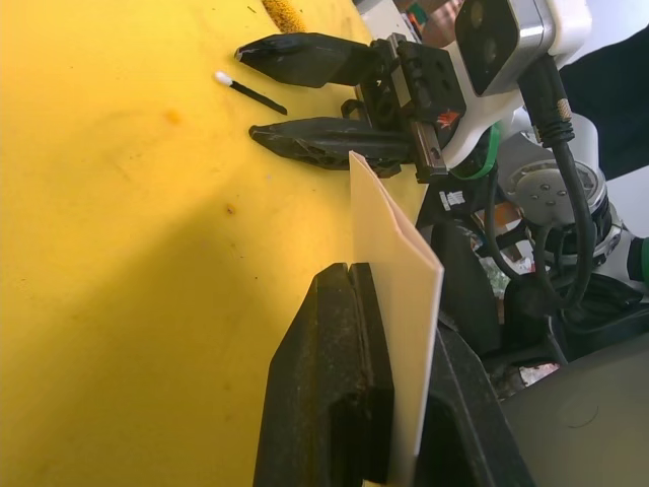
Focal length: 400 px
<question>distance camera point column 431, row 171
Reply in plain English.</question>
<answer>Seen from the camera, point column 431, row 171 lies at a depth of 0.185m.</answer>
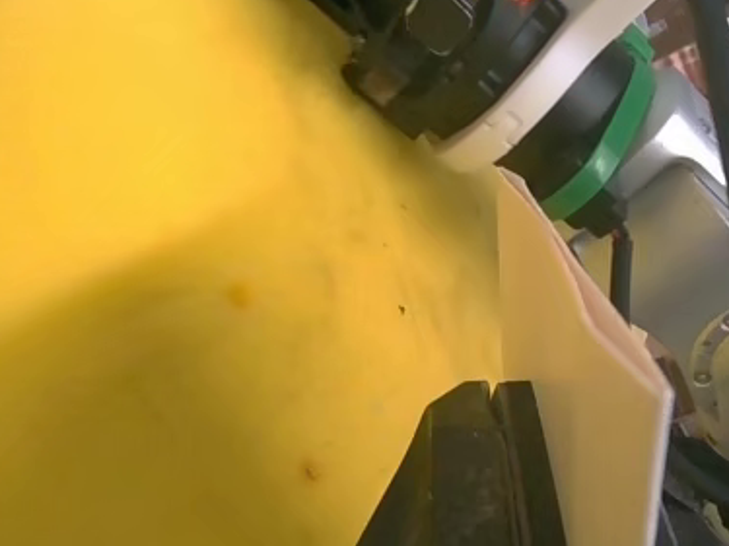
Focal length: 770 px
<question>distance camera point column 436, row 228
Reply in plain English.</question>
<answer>Seen from the camera, point column 436, row 228 lies at a depth of 0.232m.</answer>
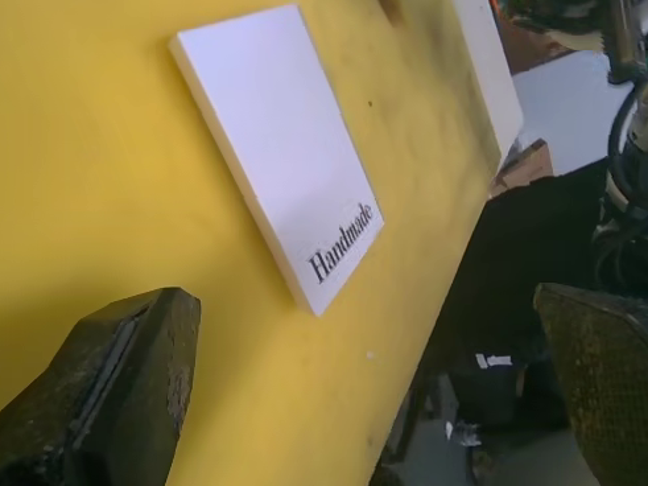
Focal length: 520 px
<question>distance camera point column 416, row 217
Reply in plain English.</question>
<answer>Seen from the camera, point column 416, row 217 lies at a depth of 0.255m.</answer>
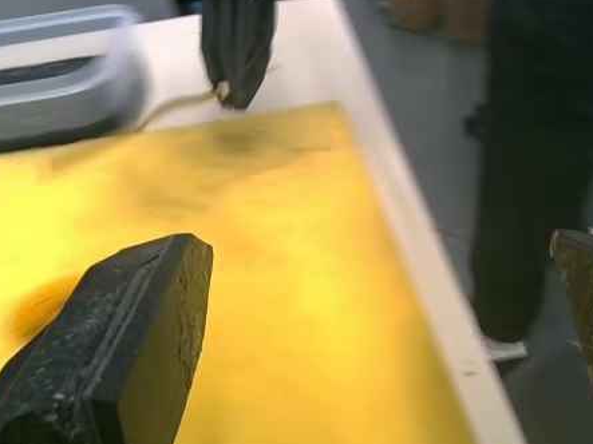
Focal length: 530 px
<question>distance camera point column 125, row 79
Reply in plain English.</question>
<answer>Seen from the camera, point column 125, row 79 lies at a depth of 0.381m.</answer>
